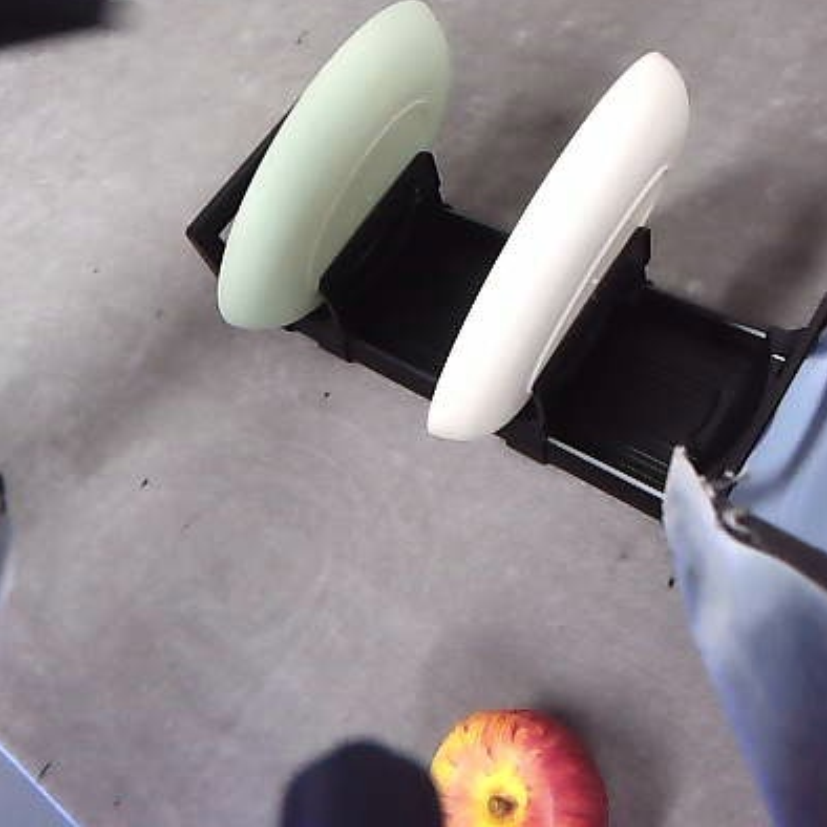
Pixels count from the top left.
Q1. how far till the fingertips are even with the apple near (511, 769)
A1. 16.6 cm

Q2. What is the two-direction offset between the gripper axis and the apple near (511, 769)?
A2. right by 6.4 cm, down by 22.5 cm

